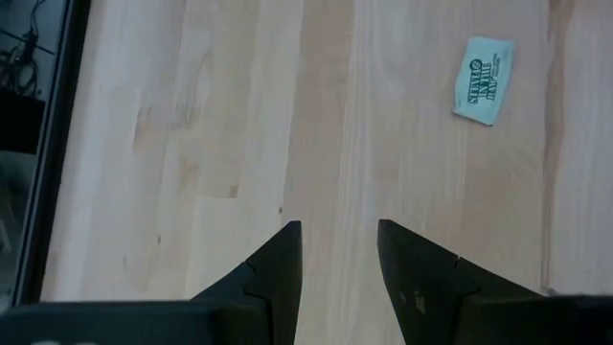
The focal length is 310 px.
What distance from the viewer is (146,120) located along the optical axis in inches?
13.18

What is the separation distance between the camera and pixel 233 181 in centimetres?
28.7

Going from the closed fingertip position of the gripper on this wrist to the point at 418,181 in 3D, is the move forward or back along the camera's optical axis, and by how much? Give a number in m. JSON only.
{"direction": "forward", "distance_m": 0.121}

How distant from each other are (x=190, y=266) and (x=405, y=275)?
25.9cm

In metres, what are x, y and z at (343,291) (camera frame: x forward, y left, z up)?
(0.240, -0.027, -0.090)

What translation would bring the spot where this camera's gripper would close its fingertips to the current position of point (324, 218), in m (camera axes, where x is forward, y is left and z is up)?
(0.143, -0.002, -0.015)

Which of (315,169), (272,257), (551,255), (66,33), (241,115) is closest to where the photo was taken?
(272,257)

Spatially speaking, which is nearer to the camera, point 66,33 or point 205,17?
point 205,17

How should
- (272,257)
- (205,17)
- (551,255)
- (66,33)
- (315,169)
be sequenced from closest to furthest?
(272,257) → (551,255) → (315,169) → (205,17) → (66,33)

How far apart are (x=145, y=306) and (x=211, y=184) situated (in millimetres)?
270

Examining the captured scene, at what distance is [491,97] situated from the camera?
0.217 metres

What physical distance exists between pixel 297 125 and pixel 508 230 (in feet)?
0.581

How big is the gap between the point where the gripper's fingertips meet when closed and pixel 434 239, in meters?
0.141

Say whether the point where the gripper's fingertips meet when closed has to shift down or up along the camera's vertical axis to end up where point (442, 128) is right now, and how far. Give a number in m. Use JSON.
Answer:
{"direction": "up", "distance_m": 0.054}

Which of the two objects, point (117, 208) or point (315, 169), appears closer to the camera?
point (315, 169)

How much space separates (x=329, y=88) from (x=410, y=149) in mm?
86

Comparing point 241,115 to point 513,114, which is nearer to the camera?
point 513,114

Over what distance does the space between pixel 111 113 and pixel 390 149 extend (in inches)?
12.46

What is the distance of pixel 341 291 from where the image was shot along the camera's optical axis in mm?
241

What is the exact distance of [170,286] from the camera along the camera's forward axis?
0.298 metres

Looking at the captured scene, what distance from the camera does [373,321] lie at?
23.0cm

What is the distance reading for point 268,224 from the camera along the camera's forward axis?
269 mm

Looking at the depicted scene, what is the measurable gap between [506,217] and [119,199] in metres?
0.363

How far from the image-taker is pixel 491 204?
8.34 inches

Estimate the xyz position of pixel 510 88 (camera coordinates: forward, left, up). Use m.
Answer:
(0.216, -0.142, 0.061)

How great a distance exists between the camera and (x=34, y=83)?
1896 mm

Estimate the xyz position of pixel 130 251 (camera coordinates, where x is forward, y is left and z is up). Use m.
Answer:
(0.321, 0.186, -0.079)
